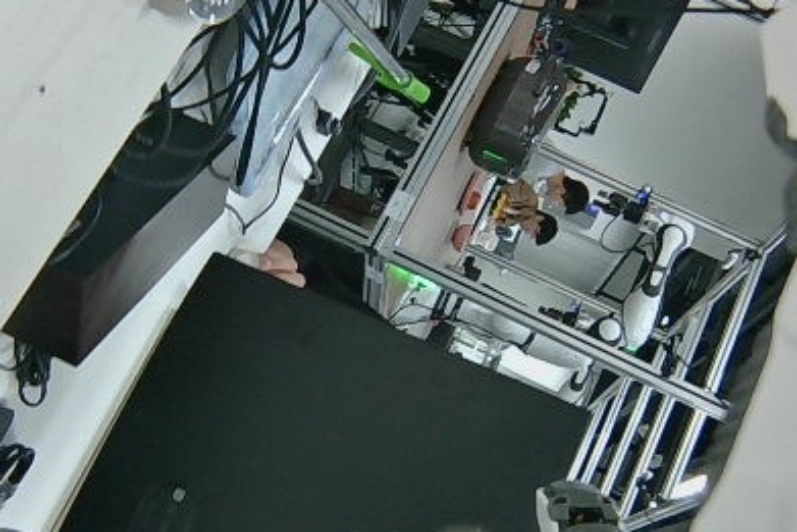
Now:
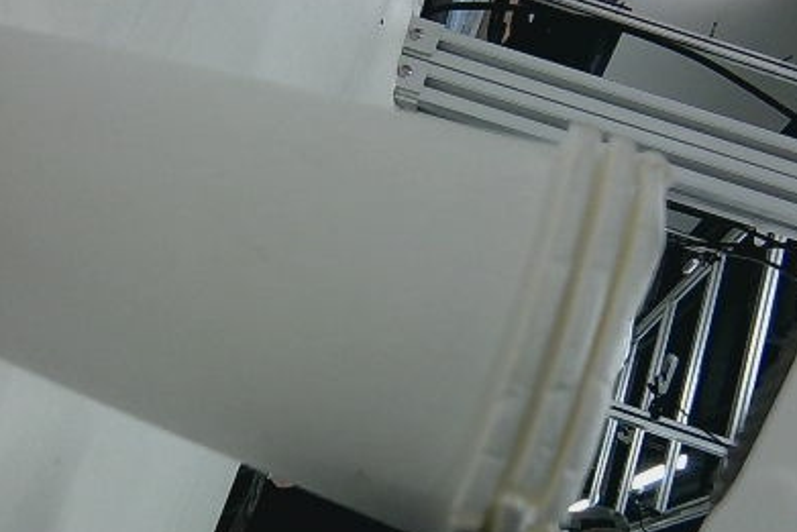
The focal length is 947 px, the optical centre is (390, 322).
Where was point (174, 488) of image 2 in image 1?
out of view
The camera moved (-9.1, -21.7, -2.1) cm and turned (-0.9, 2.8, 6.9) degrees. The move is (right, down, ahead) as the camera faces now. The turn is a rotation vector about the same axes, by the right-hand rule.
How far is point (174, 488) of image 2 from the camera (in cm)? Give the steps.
In image 1: out of view, so can't triangulate
Estimated depth: about 43.2 cm
